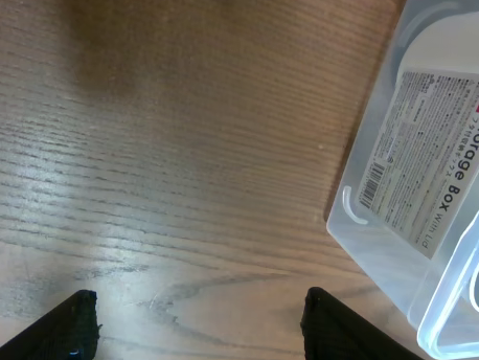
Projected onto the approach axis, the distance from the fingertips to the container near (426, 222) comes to 2 inches.
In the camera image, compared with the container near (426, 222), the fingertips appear lower.
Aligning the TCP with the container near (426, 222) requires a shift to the right.
